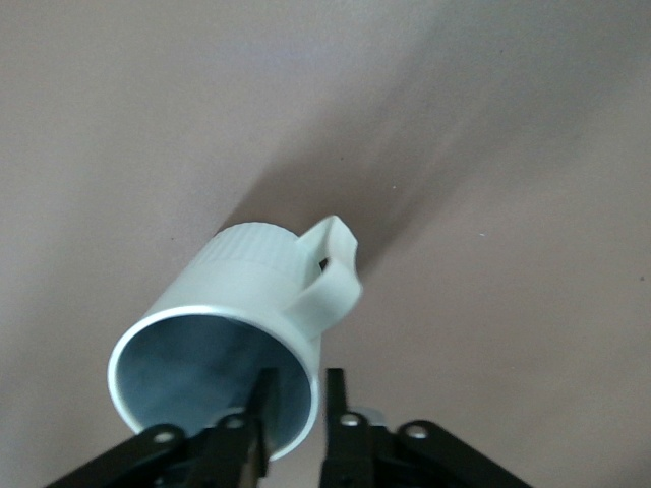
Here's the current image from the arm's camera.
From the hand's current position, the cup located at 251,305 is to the left.
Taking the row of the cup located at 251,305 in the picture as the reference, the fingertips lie below it.
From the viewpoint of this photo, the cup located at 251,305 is 137 mm away.
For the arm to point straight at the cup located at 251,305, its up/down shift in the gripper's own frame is 42 mm up.
